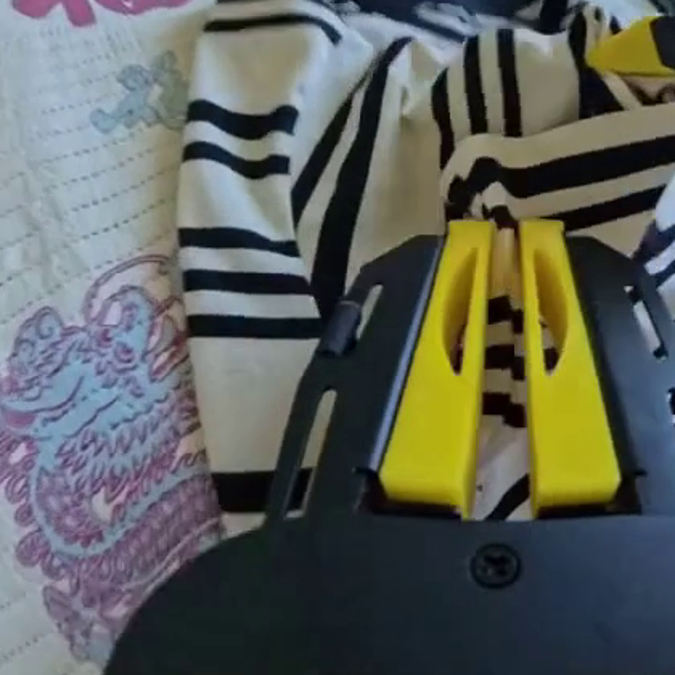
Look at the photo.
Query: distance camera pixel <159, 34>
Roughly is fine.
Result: 12 in.
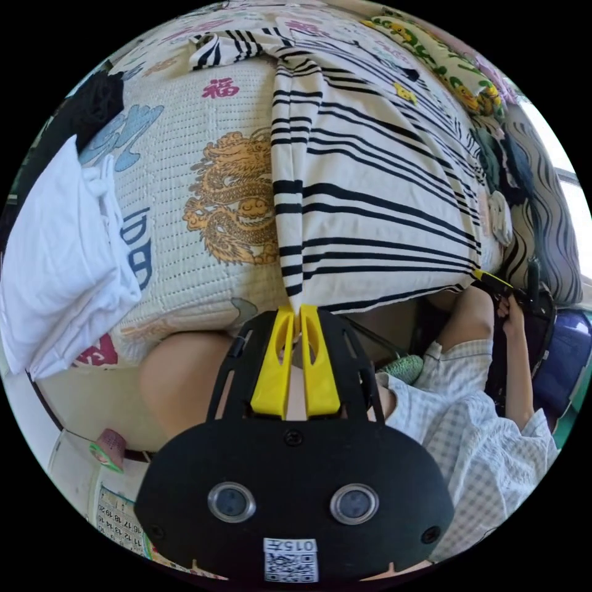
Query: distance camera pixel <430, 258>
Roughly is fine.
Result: 13 in.
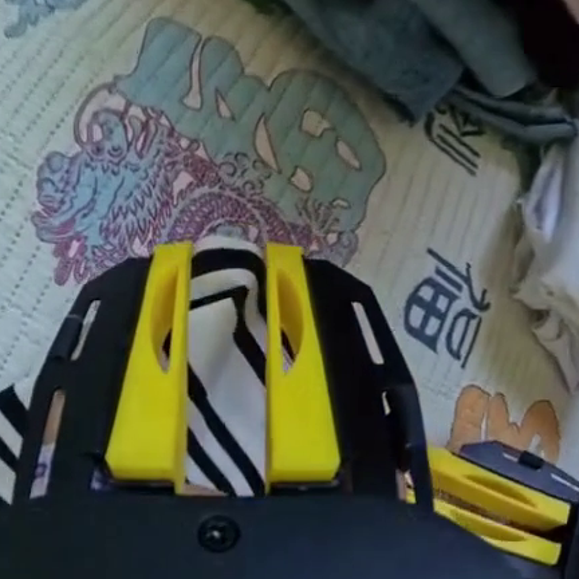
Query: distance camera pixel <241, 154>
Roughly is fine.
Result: 10 in.
